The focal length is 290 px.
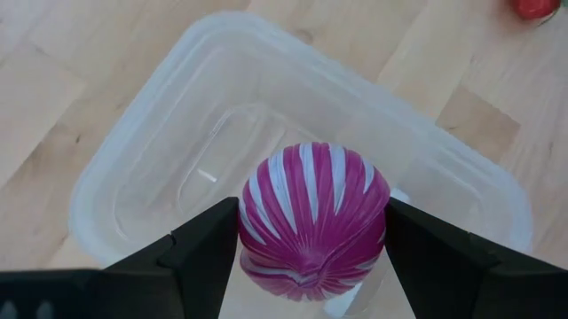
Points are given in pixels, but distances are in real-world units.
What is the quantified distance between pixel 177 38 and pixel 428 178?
179mm

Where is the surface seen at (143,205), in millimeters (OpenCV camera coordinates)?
(-83, 25, 166)

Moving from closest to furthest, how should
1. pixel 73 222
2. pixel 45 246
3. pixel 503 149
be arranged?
pixel 73 222 < pixel 45 246 < pixel 503 149

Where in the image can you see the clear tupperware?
[161,159]

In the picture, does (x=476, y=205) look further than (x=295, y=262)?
Yes

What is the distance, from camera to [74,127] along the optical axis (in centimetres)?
16.8

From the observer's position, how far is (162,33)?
0.583ft

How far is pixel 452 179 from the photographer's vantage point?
17.7cm

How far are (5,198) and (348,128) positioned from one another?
0.203 m

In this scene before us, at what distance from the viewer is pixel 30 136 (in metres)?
0.166

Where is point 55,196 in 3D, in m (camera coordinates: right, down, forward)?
(-0.133, 0.020, 0.163)

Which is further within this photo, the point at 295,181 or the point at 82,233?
the point at 82,233

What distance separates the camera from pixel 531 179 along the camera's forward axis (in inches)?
7.10

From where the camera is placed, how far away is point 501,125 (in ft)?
0.601

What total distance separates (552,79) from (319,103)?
15.8 cm

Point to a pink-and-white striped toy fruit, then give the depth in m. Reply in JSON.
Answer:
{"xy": [312, 220], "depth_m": 0.088}

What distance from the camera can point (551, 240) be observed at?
176mm

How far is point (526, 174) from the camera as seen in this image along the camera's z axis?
18.1cm

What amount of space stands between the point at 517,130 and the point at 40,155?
0.964ft
